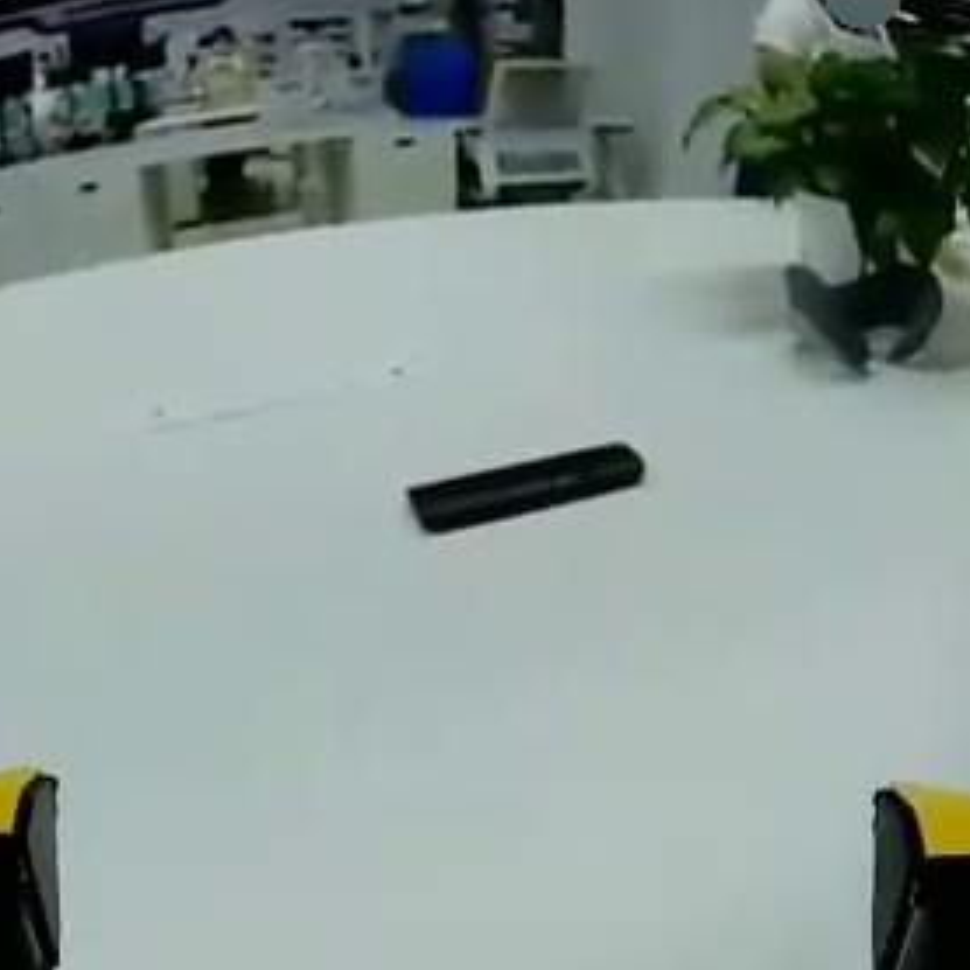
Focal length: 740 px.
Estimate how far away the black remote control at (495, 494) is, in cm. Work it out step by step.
Actual size ≈ 14.7 cm
Edges: (410, 514), (643, 462)
Apparent size = √((643 − 410)² + (514 − 462)²) = 239 px
Depth = focal length × actual size ÷ apparent size = 740 × 14.7 ÷ 239 = 45.5 cm
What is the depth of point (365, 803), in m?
0.26
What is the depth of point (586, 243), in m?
0.93
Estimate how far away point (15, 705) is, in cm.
28.9
